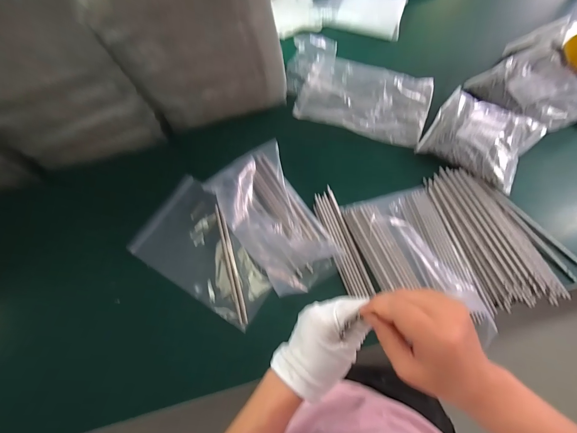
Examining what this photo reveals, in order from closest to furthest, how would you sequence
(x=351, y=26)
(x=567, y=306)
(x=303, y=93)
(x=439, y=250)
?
(x=439, y=250) < (x=303, y=93) < (x=351, y=26) < (x=567, y=306)

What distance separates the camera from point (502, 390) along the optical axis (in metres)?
0.23

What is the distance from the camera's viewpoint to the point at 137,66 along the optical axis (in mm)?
518

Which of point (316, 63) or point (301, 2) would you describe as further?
point (301, 2)

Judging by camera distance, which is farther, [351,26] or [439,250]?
[351,26]

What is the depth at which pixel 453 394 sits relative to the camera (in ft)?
0.75

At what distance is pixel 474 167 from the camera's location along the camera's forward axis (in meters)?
0.58

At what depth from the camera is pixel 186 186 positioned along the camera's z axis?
626mm

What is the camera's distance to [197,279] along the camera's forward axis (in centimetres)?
57.5

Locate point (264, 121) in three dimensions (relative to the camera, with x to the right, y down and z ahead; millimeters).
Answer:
(-58, -229, 706)

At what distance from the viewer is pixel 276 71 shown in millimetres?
610

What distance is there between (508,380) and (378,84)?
636 mm

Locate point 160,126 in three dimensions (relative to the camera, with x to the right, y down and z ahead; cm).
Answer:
(-28.4, -19.9, 64.6)

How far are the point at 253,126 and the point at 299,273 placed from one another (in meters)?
0.38

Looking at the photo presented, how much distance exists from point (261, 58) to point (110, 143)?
0.40 m

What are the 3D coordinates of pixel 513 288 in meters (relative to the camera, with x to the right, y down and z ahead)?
(0.390, 0.125, 0.505)

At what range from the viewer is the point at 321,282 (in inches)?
21.57

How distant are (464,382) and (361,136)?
53.3 cm

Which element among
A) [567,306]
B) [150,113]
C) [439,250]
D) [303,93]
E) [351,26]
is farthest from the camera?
[567,306]

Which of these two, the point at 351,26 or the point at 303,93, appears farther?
the point at 351,26

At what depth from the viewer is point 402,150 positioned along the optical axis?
2.131 ft

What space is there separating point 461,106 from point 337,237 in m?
0.41

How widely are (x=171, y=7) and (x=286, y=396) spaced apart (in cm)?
55.7
